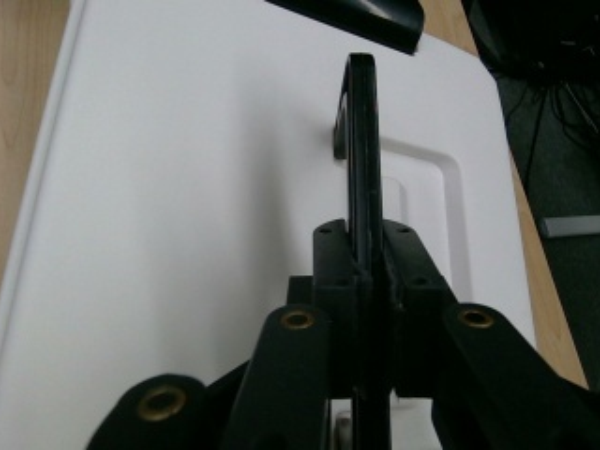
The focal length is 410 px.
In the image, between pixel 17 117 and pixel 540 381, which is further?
pixel 17 117

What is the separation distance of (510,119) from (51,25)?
1477mm

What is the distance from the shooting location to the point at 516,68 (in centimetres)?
145.8

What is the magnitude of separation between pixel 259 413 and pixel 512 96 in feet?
5.579

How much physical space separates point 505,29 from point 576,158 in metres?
0.561

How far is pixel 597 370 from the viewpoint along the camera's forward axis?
122.9 centimetres

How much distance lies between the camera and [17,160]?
0.294 metres

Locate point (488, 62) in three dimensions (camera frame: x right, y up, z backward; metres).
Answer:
(0.700, 0.604, -1.467)

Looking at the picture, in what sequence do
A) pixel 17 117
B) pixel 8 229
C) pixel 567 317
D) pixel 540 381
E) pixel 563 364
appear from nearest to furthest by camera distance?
pixel 540 381, pixel 8 229, pixel 17 117, pixel 563 364, pixel 567 317

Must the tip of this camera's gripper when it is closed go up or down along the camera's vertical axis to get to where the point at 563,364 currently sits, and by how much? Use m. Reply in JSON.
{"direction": "down", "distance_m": 0.136}

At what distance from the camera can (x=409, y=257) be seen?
0.085 metres

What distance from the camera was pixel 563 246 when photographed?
133.1 cm

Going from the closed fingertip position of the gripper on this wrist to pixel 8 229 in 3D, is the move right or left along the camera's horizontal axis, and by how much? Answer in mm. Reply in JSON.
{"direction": "left", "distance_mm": 208}

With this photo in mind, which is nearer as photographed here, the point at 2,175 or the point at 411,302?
the point at 411,302

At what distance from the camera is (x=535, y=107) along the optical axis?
1.494 metres

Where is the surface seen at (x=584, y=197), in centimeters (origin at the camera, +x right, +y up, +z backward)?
(105.6, 10.1, -144.3)

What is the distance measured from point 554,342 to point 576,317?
3.571 feet

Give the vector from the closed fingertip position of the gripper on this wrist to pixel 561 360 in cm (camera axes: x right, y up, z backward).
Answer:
(25.1, -13.2, -28.6)

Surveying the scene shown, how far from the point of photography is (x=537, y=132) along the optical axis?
1459 mm

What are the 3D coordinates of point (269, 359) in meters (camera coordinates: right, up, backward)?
(-0.005, -0.020, -0.061)

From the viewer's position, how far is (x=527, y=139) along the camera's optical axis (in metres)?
1.429

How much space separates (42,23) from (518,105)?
1547mm

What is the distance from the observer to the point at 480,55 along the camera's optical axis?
4.810 ft

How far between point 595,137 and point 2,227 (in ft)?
6.163

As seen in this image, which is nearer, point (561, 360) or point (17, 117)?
point (17, 117)

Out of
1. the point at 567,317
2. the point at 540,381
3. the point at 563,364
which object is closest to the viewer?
the point at 540,381

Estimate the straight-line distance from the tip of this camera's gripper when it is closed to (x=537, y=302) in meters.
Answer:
0.384
